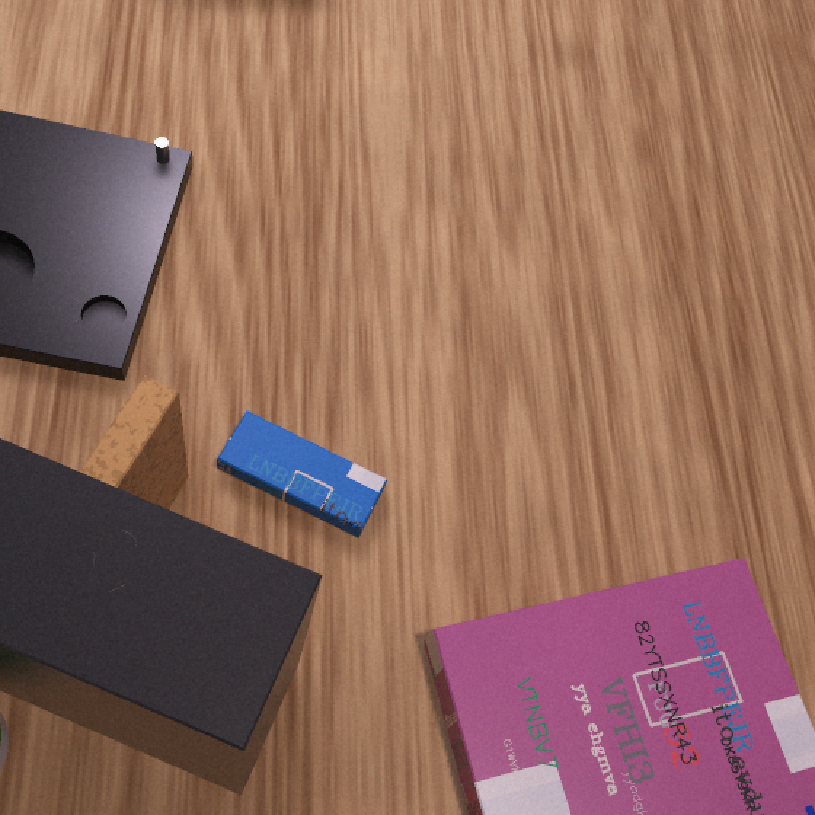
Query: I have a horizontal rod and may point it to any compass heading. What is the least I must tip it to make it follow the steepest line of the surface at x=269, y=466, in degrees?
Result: 0
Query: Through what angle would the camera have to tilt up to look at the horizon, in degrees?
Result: 62
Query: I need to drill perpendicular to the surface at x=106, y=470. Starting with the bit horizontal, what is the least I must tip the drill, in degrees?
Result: 90
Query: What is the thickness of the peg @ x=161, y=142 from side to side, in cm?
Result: 0.7
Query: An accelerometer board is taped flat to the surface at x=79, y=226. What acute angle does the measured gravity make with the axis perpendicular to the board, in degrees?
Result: 0
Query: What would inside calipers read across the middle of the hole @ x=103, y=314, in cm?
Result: 2.2
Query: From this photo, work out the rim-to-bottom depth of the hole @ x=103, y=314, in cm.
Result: 0.5
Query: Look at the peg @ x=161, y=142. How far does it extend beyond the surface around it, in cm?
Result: 1.3
